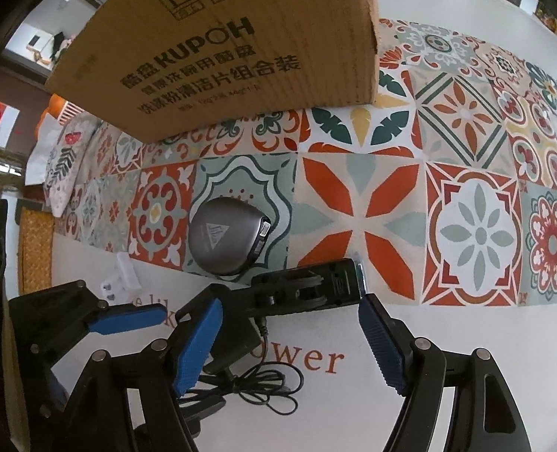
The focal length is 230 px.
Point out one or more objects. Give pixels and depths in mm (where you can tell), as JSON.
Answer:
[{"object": "block", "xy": [309, 283], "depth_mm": 110}, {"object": "adapter", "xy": [233, 347], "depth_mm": 133}, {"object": "woven mat", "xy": [34, 249]}, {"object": "tiled runner", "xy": [472, 223], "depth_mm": 117}, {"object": "tall cardboard box", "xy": [227, 60], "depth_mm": 111}]

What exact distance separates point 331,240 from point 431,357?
0.10 metres

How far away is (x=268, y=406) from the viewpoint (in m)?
0.14

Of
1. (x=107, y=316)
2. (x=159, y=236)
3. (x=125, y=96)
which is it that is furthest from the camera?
(x=159, y=236)

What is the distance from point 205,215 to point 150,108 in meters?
0.11

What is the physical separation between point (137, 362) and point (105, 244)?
0.25m

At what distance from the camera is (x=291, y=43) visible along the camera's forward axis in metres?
0.10

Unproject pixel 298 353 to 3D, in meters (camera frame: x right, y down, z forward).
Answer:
(0.014, 0.090, 0.144)

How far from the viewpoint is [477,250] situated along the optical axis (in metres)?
0.11

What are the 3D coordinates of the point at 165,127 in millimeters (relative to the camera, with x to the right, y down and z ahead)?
(-109, -96, 187)

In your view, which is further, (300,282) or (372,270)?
(372,270)

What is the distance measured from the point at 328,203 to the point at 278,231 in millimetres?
40

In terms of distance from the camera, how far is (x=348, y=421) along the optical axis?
122mm

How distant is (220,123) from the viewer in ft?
0.64

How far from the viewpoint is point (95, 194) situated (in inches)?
10.61

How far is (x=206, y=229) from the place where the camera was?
0.15m

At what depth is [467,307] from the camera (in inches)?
4.32

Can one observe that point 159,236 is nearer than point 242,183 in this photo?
No
